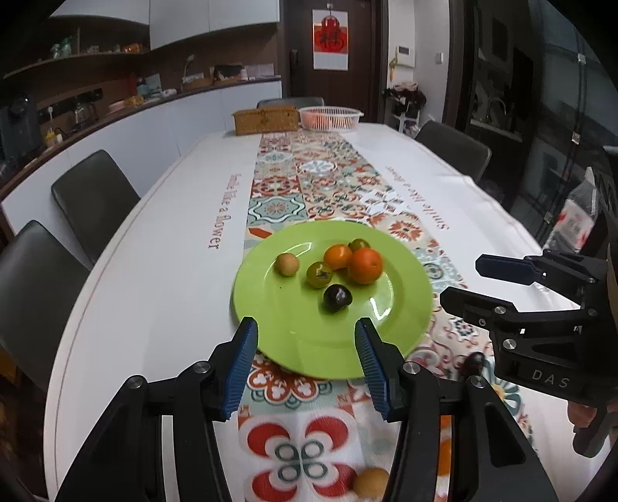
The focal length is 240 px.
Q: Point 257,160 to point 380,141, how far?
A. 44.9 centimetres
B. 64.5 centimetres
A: A.
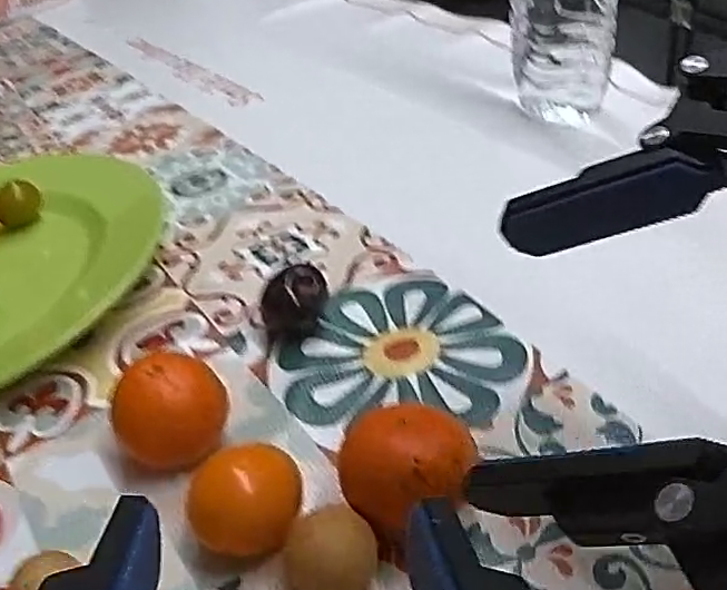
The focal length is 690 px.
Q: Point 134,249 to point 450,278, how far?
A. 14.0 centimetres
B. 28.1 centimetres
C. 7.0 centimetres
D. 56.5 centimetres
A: A.
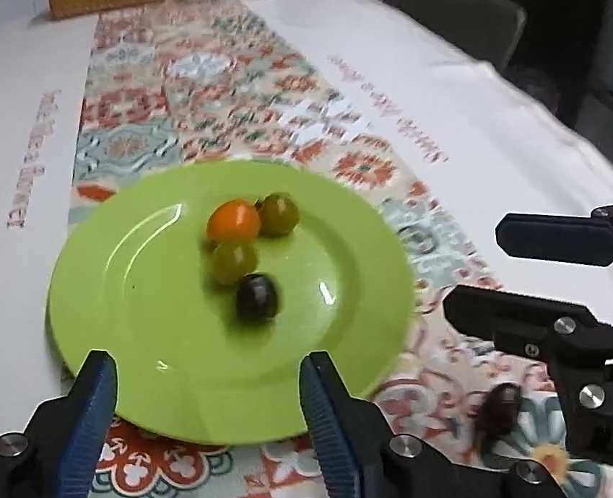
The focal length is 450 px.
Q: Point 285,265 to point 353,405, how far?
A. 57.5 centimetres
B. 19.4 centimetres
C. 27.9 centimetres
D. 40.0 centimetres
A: B.
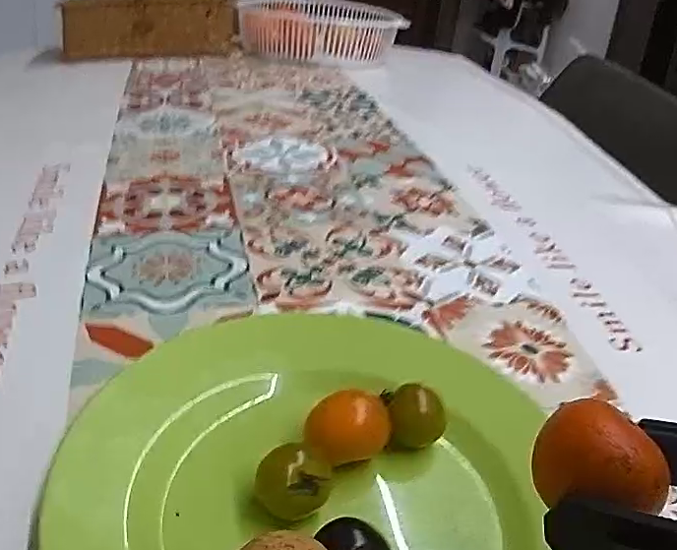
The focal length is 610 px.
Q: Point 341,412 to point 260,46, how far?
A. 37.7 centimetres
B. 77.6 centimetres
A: B.
